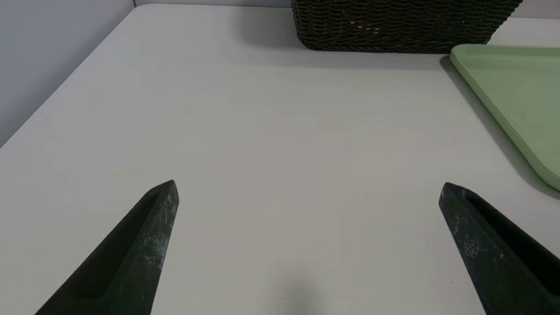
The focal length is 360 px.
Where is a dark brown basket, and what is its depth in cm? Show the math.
Position in the image: (340, 25)
Endpoints: (295, 26), (498, 26)
Size in the image = 498 - 295 = 203 px
Actual size: about 23.8 cm
Depth = focal length * actual size / size in the image = 360 * 23.8 / 203 = 42.2 cm
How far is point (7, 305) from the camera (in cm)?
18.5
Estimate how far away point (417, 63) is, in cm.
41.9
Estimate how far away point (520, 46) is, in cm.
43.2
